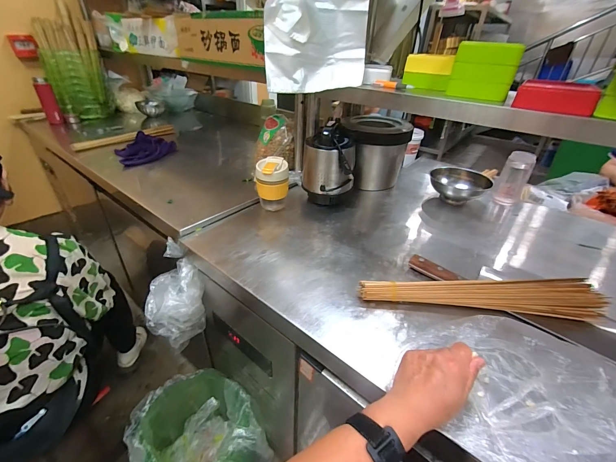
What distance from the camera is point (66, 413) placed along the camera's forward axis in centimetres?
68.7

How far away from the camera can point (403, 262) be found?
0.60m

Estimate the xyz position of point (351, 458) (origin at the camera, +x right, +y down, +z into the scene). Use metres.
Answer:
(0.043, 0.225, 0.287)

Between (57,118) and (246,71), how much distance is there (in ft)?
3.39

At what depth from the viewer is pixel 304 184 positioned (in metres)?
0.80

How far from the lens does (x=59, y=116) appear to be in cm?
141.0

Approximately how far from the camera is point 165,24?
1.07 metres

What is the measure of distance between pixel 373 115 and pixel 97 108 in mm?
1458

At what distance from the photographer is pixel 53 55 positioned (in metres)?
1.44

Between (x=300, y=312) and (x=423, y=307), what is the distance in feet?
0.71

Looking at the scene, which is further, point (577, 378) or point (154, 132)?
point (154, 132)

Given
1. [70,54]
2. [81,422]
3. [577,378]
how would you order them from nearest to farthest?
[577,378] → [81,422] → [70,54]

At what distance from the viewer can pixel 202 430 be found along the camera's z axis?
88.1 cm

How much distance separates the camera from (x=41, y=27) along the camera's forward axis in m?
1.45

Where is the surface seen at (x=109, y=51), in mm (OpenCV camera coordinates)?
(-1175, -1060, 1719)

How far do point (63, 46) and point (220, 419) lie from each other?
1.91m

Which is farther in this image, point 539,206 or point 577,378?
point 539,206

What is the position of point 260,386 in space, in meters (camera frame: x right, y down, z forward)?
(-0.124, 0.405, 0.754)

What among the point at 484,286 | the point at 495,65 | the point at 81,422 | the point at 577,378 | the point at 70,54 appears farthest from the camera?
the point at 70,54

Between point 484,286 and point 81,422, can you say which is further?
point 81,422

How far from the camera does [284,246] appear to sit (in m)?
0.64

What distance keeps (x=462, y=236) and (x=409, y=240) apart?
16.1cm

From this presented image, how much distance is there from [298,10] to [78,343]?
91.5 centimetres
